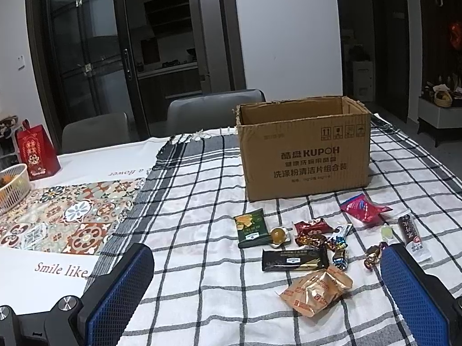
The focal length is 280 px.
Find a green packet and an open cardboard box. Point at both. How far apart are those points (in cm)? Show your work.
Green packet: pixel (249, 228), depth ≈ 43.2 cm
Open cardboard box: pixel (304, 150), depth ≈ 46.9 cm
Offset across the image ≈ 15.7 cm
Depth offset = 46.9 − 43.2 = 3.7 cm
Total distance = √(offset across the image² + depth offset²) = √(15.7² + 3.7²) = 16.1 cm
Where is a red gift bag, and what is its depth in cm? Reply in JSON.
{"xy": [37, 150], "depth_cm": 71.3}
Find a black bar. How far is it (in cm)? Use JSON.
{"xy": [294, 259], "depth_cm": 36.3}
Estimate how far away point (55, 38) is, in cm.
143.0
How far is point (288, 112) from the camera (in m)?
0.584
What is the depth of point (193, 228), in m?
0.461
